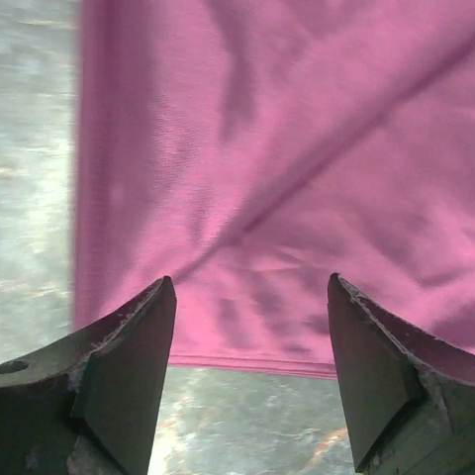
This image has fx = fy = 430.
the cloth located at (354, 138) depth from viewpoint	0.196 m.
the cloth located at (354, 138) left or right of hand	Right.
